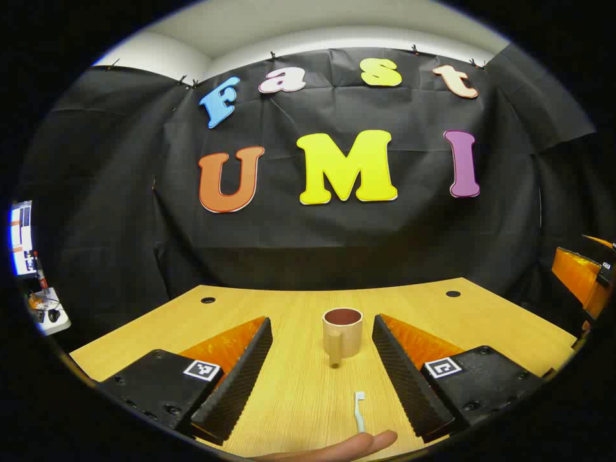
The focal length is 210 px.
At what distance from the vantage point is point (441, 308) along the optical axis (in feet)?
1.389

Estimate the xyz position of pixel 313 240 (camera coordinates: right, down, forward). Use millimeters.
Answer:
(18, 38, 688)

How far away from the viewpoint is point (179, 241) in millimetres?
746

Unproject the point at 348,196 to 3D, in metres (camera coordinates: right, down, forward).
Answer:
(0.136, -0.135, 0.673)

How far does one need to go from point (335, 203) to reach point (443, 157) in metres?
0.467

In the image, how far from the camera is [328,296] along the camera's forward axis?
1.951 feet

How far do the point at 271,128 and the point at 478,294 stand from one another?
99.8 cm

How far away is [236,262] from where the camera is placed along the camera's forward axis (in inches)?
28.45

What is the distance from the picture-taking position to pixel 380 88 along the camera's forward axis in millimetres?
650

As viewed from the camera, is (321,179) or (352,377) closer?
(352,377)

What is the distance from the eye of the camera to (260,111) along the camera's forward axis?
720 millimetres

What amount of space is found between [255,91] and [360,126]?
53.7 cm

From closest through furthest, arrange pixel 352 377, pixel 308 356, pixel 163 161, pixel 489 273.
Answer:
pixel 352 377
pixel 308 356
pixel 489 273
pixel 163 161

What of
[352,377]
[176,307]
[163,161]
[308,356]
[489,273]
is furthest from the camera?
[163,161]

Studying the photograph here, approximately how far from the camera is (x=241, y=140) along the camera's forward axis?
2.361ft

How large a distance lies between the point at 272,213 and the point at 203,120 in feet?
2.120

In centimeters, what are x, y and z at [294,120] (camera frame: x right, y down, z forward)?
(-6.2, -49.1, 69.6)

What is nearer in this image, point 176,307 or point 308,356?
point 308,356

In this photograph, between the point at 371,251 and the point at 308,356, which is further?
the point at 371,251

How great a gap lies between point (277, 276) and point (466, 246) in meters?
0.747

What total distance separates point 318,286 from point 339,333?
1.379 ft

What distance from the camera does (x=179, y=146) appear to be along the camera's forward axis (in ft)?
2.340

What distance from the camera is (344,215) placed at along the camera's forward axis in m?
0.671
